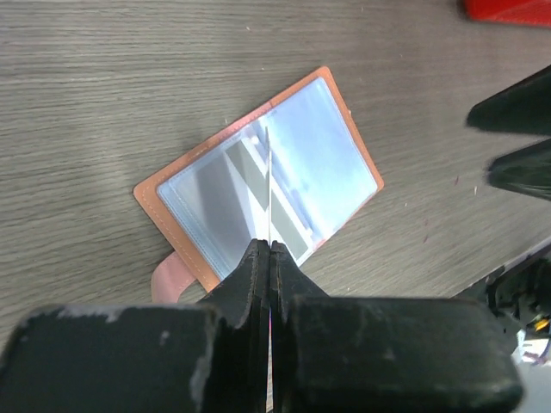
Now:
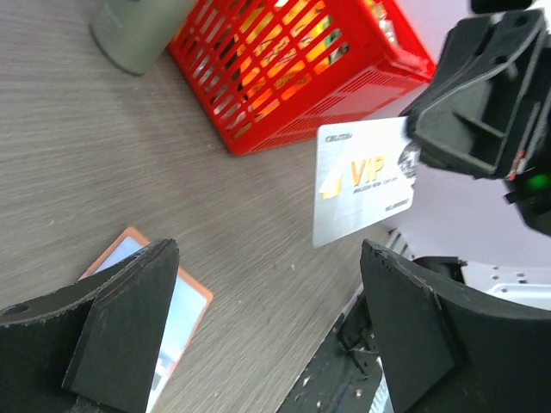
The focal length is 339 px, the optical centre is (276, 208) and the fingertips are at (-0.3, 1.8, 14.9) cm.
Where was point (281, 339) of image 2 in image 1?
[431, 264]
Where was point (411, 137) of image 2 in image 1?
out of view
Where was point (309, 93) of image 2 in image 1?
out of view
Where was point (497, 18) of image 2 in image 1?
out of view
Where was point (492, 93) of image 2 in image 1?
out of view
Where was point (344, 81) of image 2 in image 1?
out of view
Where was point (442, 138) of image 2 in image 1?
out of view
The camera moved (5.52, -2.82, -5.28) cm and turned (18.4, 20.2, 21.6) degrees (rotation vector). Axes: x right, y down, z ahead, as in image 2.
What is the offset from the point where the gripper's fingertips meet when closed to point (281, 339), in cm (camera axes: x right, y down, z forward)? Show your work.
In image 1: (431, 264)
Lens distortion: small
Without the rotation = (431, 264) rotated by (-18.4, -20.2, -21.6) degrees = (340, 332)
Disparity in x = 340 - 281 = 59 px
Pixels from centre = 340 - 276 = 64 px
Depth = (focal length × move right - pixels from centre × move ahead) / disparity = (339 × 5.52 - 64 × (-5.28)) / 59 = (1871.28 - (-337.92)) / 59 = 2209.2 / 59 = 37.4 cm
Right of the camera = (x - centre x) × depth / focal length = (281 - 276) × 37.4 / 339 = 0.6 cm
Down from the camera = (y - centre y) × depth / focal length = (339 - 208) × 37.4 / 339 = 14.5 cm
From the fingertips = (right, down, depth) - fingertips = (0.6, 14.5, 37.4) - (-0.3, 1.8, 14.9) = (0.9, 12.7, 22.5) cm
Between the fingers? no
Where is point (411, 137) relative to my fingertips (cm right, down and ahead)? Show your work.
In image 1: out of view, so can't triangulate
Depth by eye ≈ 17.6 cm
Right of the camera = (x - centre x) × depth / focal length = (411 - 276) × 17.6 / 339 = 7.0 cm
Down from the camera = (y - centre y) × depth / focal length = (137 - 208) × 17.6 / 339 = -3.7 cm
From the fingertips = (right, down, depth) - fingertips = (7.0, -3.7, 17.6) - (-0.3, 1.8, 14.9) = (7.3, -5.5, 2.7) cm
Between the fingers? no
